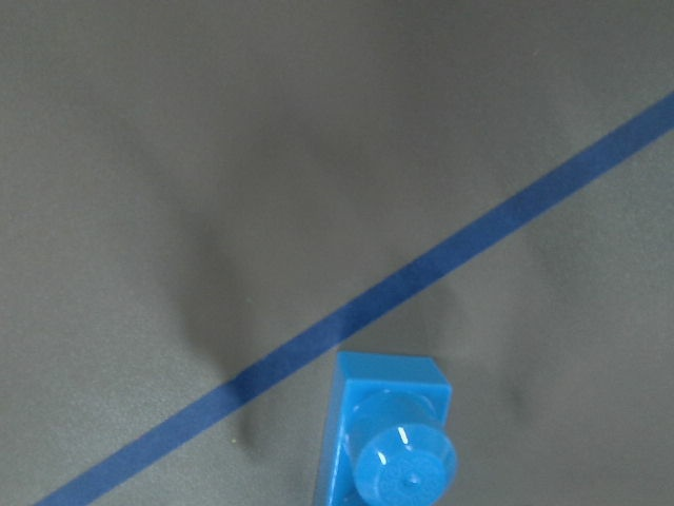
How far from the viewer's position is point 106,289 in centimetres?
13.7

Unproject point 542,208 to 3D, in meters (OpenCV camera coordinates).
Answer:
(0.061, -0.014, 0.147)

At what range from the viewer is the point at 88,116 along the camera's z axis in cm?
12.4

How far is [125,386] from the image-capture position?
14.6cm

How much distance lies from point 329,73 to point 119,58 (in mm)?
53

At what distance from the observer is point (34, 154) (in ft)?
0.411

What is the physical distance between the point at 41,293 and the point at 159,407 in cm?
4.7

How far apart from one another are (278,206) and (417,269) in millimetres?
45

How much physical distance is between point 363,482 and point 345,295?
5.1cm

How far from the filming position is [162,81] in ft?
0.408

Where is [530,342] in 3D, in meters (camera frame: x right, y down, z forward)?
(0.062, 0.028, 0.159)

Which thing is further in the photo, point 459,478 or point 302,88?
point 459,478

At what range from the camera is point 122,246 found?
0.134 metres

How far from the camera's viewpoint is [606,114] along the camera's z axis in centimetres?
14.1

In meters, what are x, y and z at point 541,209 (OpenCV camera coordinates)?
(0.061, -0.014, 0.147)

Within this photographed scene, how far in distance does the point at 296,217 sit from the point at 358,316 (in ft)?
0.118

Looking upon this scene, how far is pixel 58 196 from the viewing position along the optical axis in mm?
129

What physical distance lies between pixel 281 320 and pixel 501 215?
7.3 centimetres

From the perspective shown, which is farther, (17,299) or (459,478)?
(459,478)

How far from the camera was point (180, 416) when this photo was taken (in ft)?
0.493
